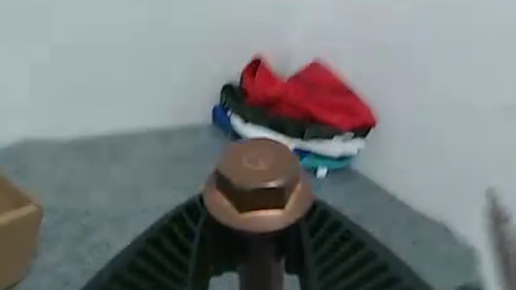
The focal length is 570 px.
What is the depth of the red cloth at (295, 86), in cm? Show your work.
Real size ≈ 17.9 cm
Edges: (241, 74), (365, 103)
Size in pixels = √((365 − 241)² + (103 − 74)²) = 127 px
Distance from the camera = focal length × real size / size in pixels = 570 × 17.9 / 127 = 80.3 cm
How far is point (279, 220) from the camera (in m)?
0.115
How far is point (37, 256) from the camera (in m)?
0.447
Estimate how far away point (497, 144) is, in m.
0.701
